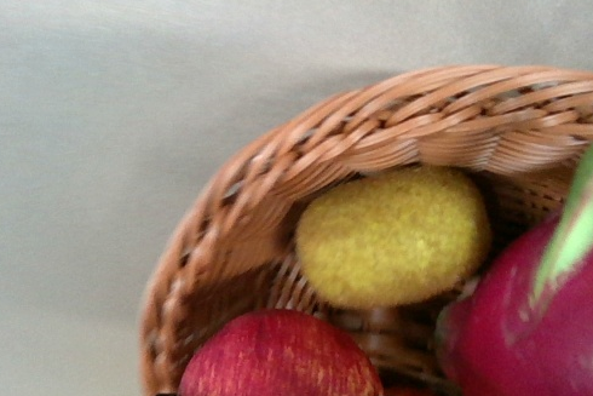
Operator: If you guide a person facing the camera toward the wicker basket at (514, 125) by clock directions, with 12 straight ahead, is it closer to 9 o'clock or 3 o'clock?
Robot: 9 o'clock
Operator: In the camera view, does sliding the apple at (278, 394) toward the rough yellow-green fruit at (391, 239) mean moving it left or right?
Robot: Right
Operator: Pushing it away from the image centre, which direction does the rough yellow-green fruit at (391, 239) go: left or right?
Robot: Right
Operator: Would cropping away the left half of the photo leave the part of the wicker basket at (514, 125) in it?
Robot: Yes
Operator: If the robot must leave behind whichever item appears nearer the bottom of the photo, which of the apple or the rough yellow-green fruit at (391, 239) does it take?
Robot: The rough yellow-green fruit
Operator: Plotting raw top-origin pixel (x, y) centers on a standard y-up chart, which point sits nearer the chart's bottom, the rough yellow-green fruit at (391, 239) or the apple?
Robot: The rough yellow-green fruit
